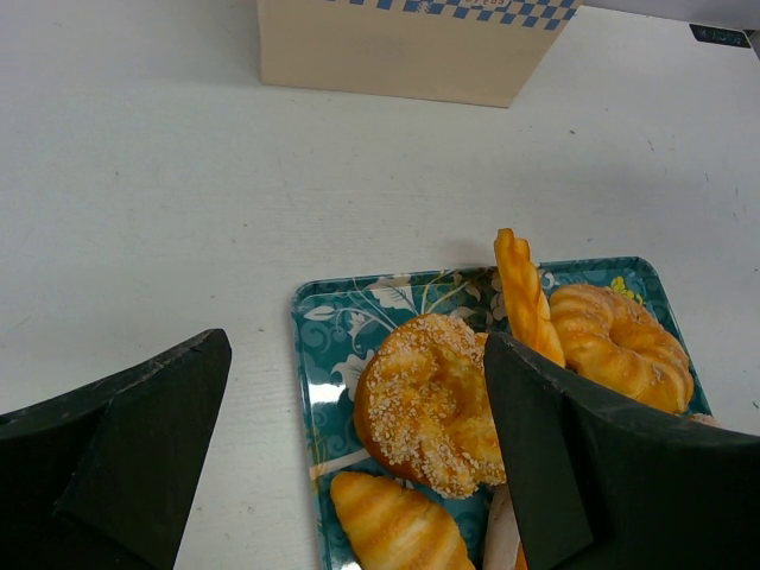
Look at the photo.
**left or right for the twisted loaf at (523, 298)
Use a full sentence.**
The lateral correction needed for the twisted loaf at (523, 298) is to the right.

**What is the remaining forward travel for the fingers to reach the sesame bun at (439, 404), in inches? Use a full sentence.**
In the gripper's forward direction, the gap from the tips to the sesame bun at (439, 404) measures 2.3in.

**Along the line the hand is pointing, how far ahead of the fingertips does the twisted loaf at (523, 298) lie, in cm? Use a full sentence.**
Only counting the approach direction, the twisted loaf at (523, 298) is forward of the fingertip plane by 13.7cm.

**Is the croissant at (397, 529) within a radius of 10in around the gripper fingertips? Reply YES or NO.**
YES

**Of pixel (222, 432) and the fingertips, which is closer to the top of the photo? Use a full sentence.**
The fingertips are nearer the top of the photo than pixel (222, 432).

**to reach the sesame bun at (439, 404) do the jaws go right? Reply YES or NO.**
YES

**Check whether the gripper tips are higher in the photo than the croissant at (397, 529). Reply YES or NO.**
YES.

